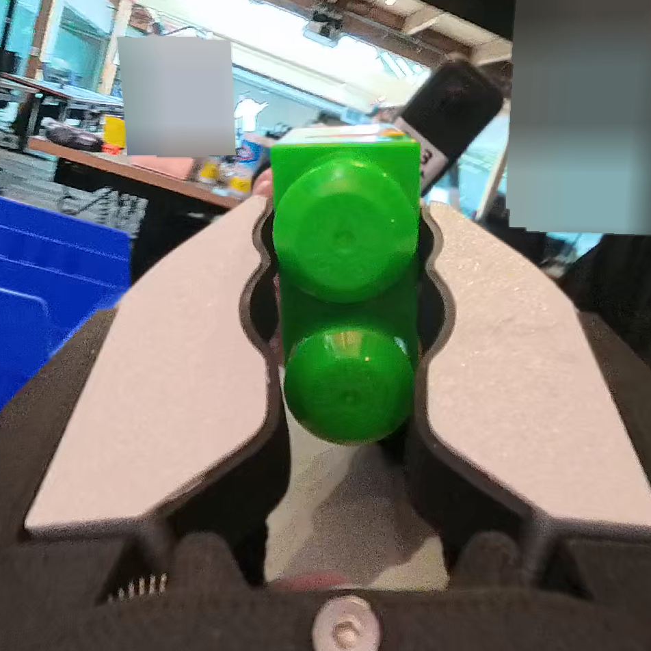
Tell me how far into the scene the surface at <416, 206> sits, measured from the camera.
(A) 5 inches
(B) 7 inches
(A) 5 inches
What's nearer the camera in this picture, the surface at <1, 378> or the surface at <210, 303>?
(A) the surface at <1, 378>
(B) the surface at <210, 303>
(B) the surface at <210, 303>
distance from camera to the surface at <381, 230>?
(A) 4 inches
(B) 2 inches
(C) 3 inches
(A) 4 inches
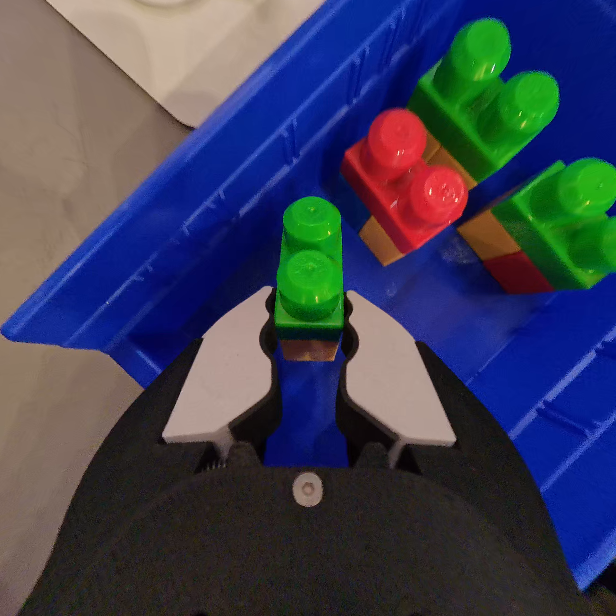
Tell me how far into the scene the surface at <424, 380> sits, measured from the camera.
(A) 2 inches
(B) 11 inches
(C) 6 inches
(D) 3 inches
(D) 3 inches
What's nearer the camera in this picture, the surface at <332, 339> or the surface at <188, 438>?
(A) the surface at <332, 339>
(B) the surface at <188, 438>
(B) the surface at <188, 438>
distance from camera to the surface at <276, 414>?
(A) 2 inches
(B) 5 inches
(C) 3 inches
(C) 3 inches
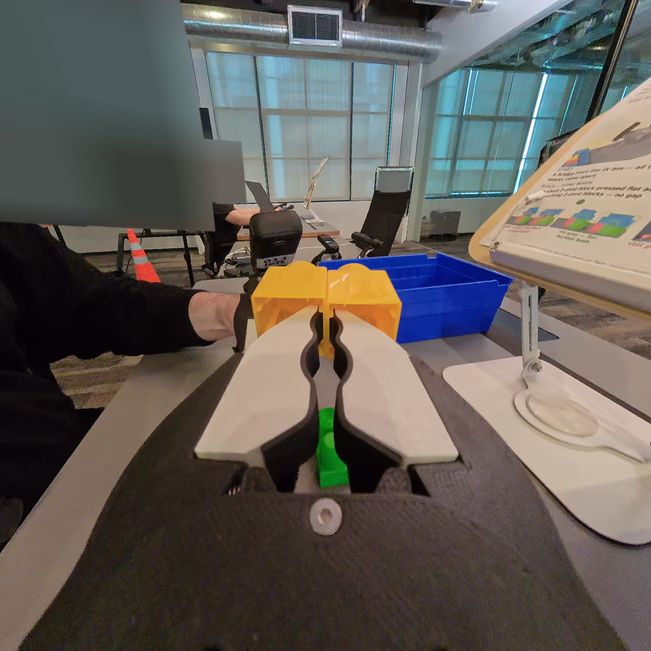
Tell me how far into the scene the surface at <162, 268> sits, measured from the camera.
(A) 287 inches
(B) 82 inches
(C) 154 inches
(C) 154 inches
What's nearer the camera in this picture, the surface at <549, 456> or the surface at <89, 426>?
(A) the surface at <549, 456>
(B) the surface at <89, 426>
(A) the surface at <549, 456>
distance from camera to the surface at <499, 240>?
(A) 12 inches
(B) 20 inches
(A) 12 inches
